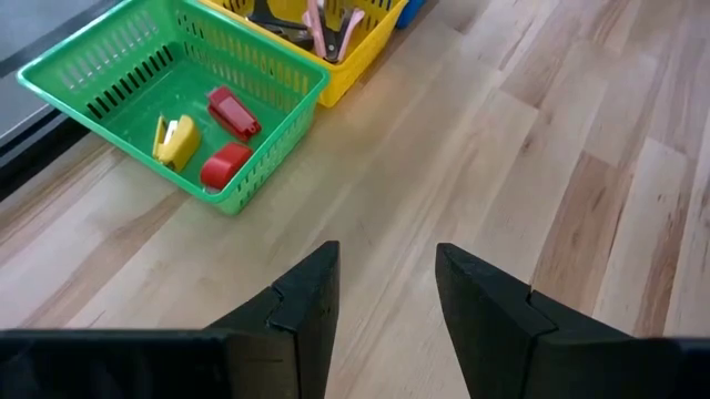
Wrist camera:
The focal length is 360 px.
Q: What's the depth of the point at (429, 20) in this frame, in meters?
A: 0.348 meters.
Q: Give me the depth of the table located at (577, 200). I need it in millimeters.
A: 271 millimeters.
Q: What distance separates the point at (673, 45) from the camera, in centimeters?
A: 36.2 centimeters.
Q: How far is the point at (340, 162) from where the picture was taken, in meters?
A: 0.268 meters.
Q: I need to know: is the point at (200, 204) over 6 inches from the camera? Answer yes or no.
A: Yes.
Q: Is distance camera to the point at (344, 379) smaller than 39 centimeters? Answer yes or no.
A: Yes.
